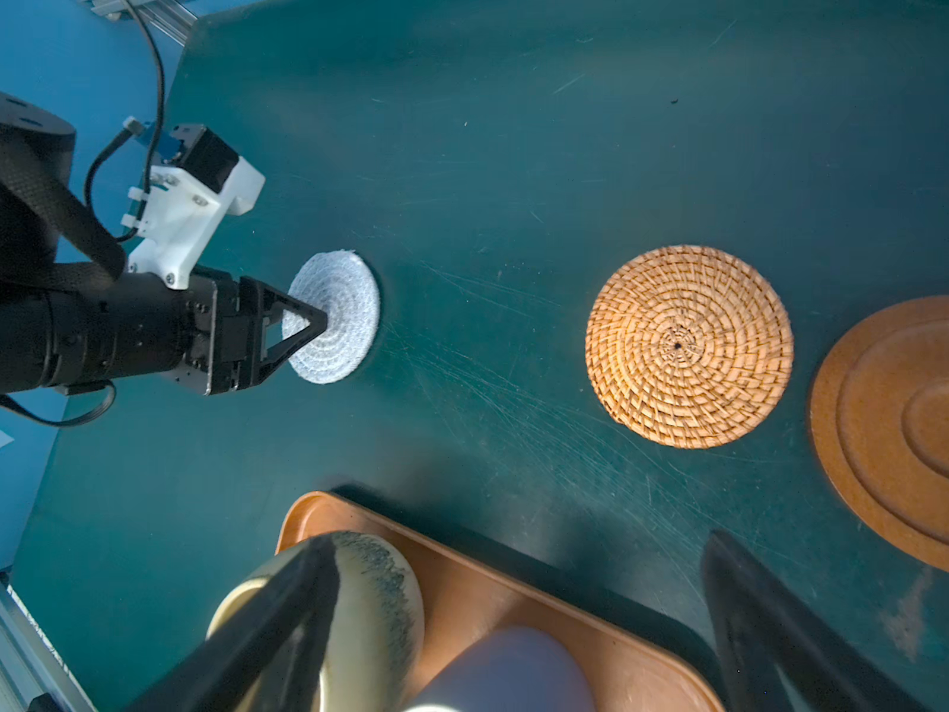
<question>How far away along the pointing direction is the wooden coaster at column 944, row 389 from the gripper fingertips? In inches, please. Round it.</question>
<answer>Approximately 3 inches</answer>
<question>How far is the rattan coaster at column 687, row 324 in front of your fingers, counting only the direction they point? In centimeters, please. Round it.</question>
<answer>Approximately 14 centimeters</answer>
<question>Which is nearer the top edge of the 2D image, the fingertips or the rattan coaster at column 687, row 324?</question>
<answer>The rattan coaster at column 687, row 324</answer>
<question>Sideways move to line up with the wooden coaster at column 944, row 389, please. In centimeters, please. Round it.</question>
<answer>19 centimeters to the right</answer>
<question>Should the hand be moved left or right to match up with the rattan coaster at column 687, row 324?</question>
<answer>Right</answer>
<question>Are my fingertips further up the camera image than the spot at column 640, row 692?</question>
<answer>Yes</answer>
